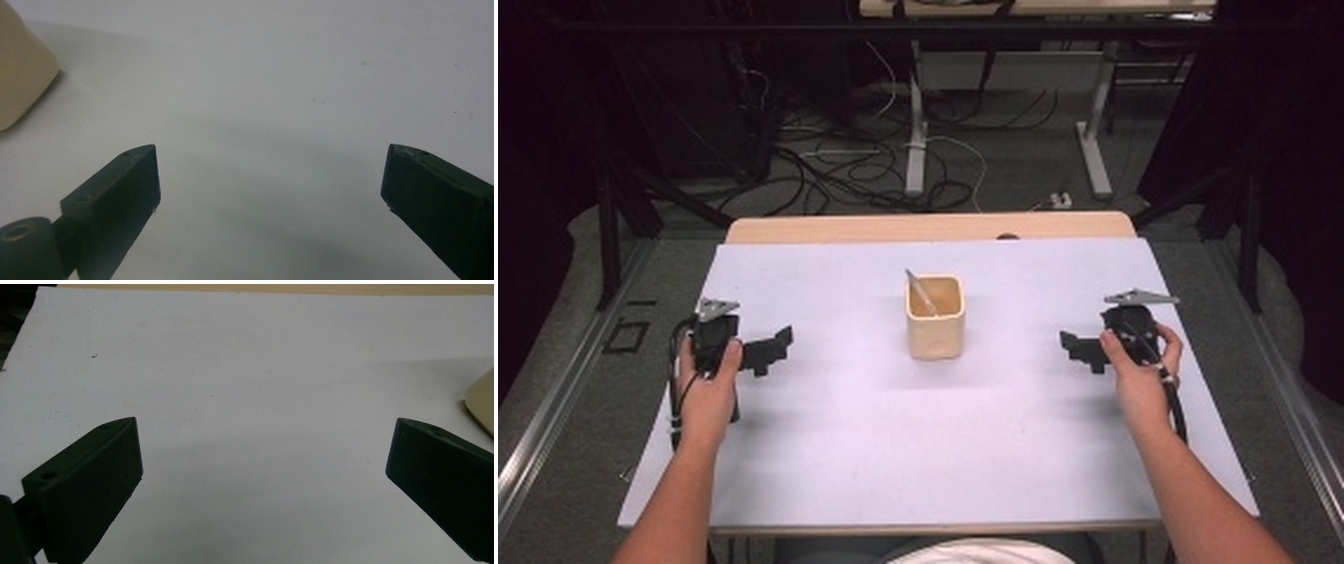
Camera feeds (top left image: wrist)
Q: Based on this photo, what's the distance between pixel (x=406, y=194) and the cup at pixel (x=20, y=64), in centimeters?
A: 23.3
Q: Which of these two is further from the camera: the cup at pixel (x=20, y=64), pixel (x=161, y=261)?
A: cup at pixel (x=20, y=64)
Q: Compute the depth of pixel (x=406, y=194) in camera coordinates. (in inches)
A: 3.2
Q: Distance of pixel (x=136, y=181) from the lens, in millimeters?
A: 79
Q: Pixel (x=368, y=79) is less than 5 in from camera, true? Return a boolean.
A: False
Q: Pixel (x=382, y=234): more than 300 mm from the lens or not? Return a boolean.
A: False
